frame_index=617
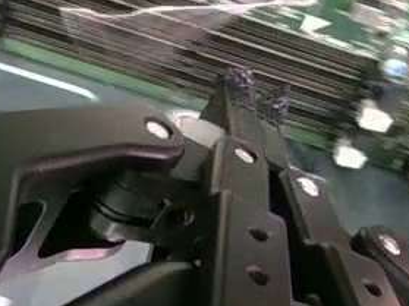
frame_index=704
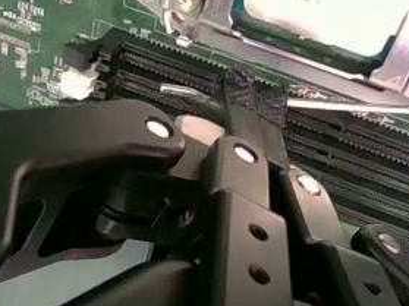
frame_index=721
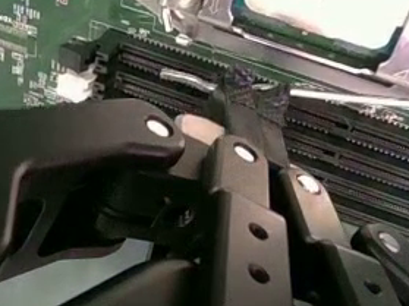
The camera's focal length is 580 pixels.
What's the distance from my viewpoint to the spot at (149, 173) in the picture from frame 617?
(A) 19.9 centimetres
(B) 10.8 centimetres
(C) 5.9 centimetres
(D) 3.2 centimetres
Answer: (B)
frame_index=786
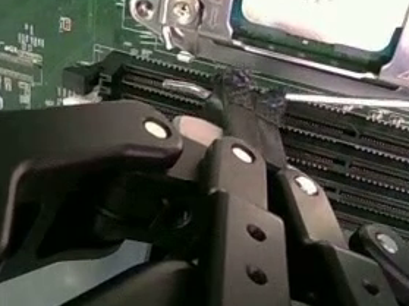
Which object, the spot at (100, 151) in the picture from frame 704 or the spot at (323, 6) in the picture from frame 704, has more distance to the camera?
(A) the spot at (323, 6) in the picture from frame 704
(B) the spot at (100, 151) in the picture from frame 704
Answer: (A)
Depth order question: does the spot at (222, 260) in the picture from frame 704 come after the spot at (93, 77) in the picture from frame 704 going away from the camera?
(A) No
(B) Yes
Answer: (A)
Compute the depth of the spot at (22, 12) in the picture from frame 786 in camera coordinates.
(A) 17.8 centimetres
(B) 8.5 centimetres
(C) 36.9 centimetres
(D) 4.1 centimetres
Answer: (A)
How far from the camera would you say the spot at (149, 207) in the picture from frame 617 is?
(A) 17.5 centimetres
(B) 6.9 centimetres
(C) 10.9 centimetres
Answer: (C)
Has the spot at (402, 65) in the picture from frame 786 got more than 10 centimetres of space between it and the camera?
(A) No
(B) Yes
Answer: (B)
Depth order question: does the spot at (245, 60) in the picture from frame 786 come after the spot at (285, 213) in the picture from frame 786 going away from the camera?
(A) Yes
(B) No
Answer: (A)
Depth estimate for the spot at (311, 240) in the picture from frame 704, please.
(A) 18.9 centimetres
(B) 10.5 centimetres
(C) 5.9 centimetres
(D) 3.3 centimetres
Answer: (B)
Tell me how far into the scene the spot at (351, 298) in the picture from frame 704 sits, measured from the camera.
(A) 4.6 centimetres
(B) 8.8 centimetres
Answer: (B)
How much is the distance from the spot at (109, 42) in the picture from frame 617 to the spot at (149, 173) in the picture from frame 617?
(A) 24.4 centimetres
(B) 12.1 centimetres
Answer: (B)
